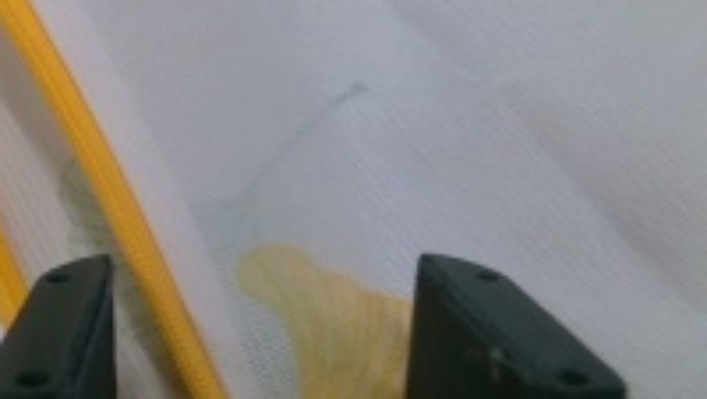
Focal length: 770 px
The surface at column 228, row 167 from the surface at column 418, row 301, distance?
=> 36 millimetres.
How far from the camera would you say the surface at column 418, row 301 is?
=> 93 millimetres.
Tell me the distance from the viewpoint to the surface at column 669, row 259.
=> 110 millimetres.
Please report the distance between the lens and the surface at column 228, row 167.
=> 112 millimetres.
Is it more than 50 millimetres from the camera to the surface at column 263, row 241? Return a boolean.
=> True
How far apart are the surface at column 174, row 270 and the surface at column 263, row 241 in real space, point to point?
=> 13 millimetres.
Are the camera and the surface at column 93, row 213 more than 70 millimetres apart? Return a boolean.
=> True
Camera-to-surface at column 691, row 323 range?
=> 106 millimetres.
